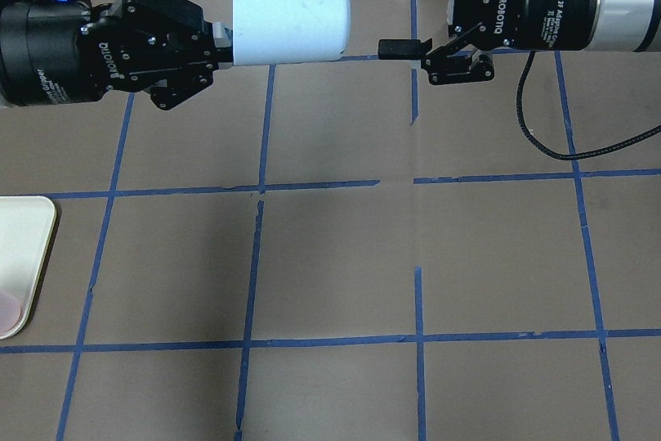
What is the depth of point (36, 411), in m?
0.77
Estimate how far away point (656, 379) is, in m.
0.74
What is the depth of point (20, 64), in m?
0.40
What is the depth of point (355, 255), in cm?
84.0
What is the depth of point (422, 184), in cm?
87.8
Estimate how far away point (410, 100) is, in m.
0.94
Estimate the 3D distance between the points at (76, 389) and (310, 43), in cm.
64.1
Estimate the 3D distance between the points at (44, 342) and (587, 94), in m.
0.90
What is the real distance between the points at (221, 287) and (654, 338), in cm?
61.1
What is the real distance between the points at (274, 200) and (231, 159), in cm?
10.2
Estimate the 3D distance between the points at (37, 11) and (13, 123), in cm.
70.1
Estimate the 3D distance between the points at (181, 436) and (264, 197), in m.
0.35
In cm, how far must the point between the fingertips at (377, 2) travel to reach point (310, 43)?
7.8
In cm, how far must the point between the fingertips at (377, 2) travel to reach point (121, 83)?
21.6
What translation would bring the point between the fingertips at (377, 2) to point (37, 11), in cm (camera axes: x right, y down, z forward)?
-23.5, 3.0, -7.1
